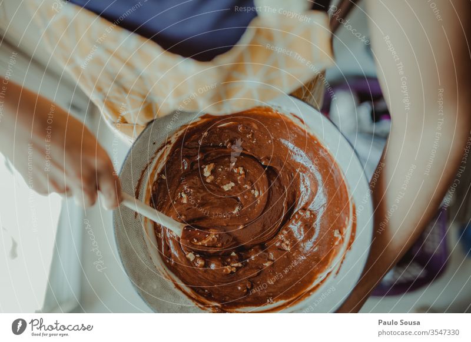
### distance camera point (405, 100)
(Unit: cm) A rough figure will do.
38

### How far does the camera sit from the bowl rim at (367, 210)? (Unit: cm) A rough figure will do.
38

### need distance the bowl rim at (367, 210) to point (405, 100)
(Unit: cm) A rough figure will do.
12

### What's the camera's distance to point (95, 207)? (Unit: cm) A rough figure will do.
37

